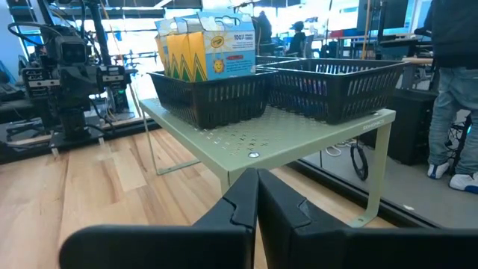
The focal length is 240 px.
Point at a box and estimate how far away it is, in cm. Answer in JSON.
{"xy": [211, 45], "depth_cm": 23.9}
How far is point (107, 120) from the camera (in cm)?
71.5
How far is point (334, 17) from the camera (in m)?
3.236
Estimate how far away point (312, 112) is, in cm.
26.8
